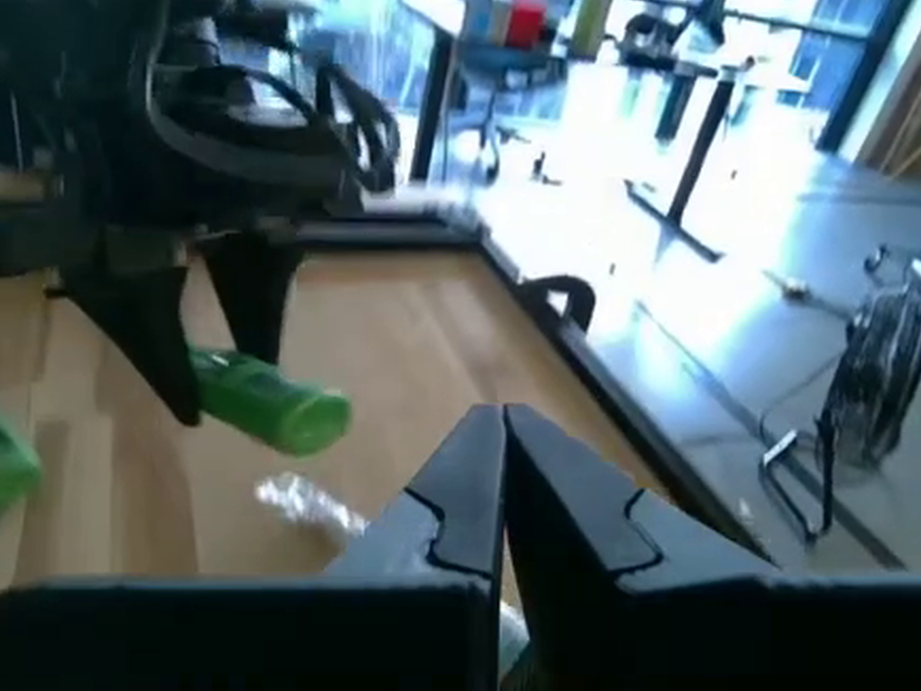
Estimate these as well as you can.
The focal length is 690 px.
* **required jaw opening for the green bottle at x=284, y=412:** 3 cm
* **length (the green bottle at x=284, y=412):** 7 cm
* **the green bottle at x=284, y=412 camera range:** 27 cm
